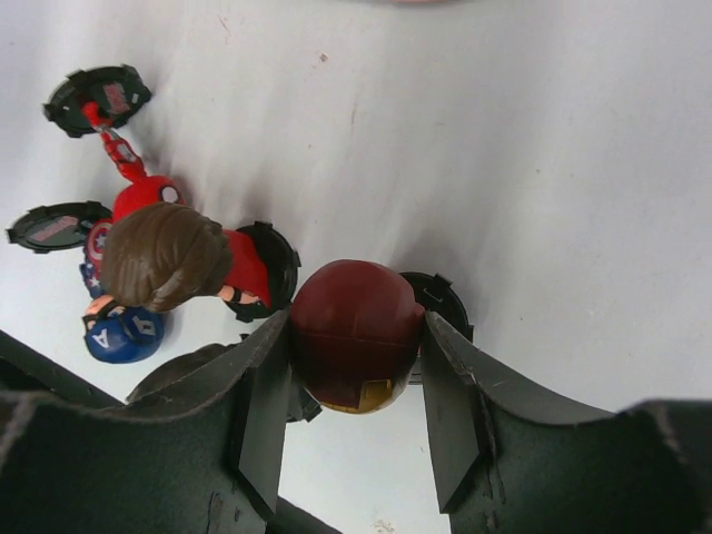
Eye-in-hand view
How far does the spot at (552, 353) sit from the spot at (251, 53)? Give it in centimeters.
The distance is about 22.7 cm.
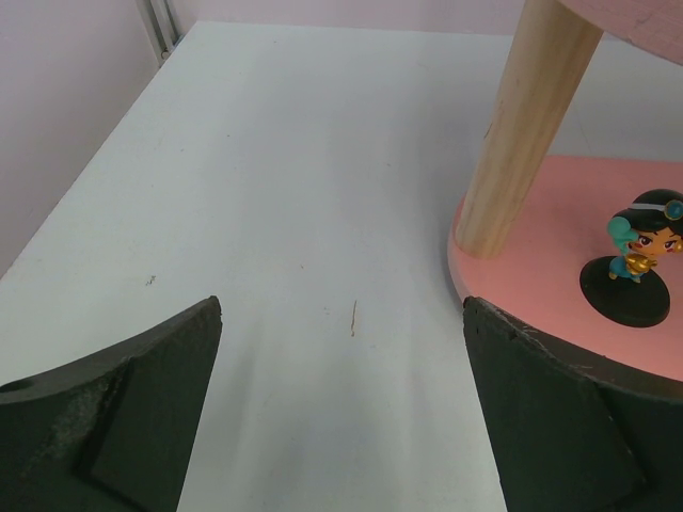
How far does the spot at (74, 373) sit from the spot at (134, 237)? Give it in centimeters.
The distance is about 24.4 cm.
